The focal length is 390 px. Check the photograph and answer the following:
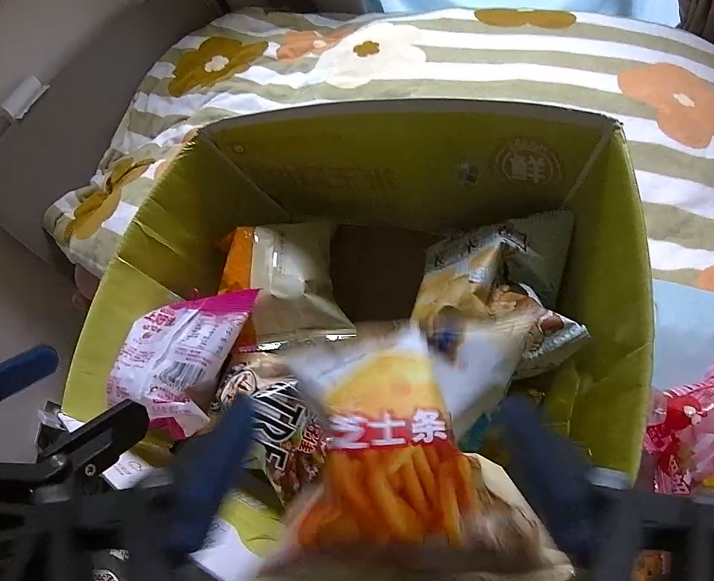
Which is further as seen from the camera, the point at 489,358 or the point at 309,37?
the point at 309,37

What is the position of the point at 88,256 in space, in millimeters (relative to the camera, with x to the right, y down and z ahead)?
(-570, -74, 673)

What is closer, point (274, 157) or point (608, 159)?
point (608, 159)

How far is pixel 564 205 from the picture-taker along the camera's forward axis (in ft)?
0.69

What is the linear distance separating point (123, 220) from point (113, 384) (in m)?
0.60

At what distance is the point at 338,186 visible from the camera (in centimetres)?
29.1

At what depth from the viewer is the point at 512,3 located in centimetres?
93.9

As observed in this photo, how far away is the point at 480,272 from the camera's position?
0.18 metres

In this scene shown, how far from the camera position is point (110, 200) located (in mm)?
712

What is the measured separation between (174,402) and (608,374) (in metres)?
0.22

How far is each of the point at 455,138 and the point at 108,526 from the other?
229 mm

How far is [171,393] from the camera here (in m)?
0.20

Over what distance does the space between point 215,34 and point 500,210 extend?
3.952 feet

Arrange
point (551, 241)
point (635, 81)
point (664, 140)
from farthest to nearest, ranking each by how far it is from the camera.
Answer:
point (635, 81), point (664, 140), point (551, 241)

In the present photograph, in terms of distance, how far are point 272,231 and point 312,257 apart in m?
0.03

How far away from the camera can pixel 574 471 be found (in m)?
0.07

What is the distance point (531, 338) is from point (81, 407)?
279mm

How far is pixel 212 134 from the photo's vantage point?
0.28 m

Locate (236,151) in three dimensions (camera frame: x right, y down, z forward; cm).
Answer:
(-9.9, -11.3, 28.8)

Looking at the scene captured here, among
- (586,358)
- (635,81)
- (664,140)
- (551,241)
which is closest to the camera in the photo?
(586,358)

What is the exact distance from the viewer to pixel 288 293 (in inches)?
9.55

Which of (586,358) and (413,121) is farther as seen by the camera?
(413,121)

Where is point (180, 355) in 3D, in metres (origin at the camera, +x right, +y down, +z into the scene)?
(-0.105, 0.038, 0.210)
